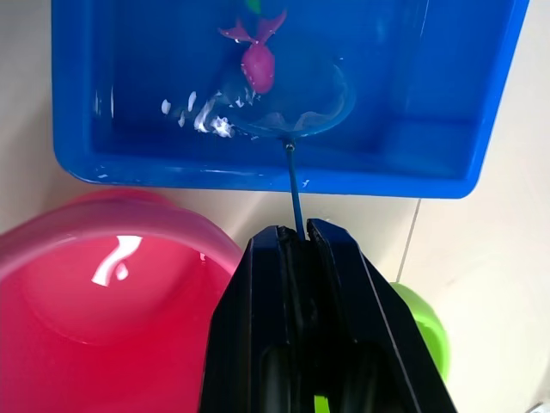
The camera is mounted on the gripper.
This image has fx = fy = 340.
Query: Length of the straight line joining the pink fish seen at (256, 61) and point (418, 126) (inches)?
Result: 4.6in
Query: Which one is farther, camera-wise: point (314, 235) or point (510, 18)?
Result: point (510, 18)
Query: Tell me if point (472, 161) is nearer to the camera than 4.5in.
Result: no
Query: Which sits closer to the camera, the pink fish seen at (256, 61) or point (456, 106), in this frame?
Result: the pink fish seen at (256, 61)
Query: Which is nearer to the camera, would you say: point (205, 245) or point (454, 181)?
Result: point (205, 245)
Query: How far into the scene is point (418, 126), counting from the camera (inches)?
Result: 8.7in
Query: Distance of point (510, 18) relative to point (454, 181) (inches)?
Result: 3.5in
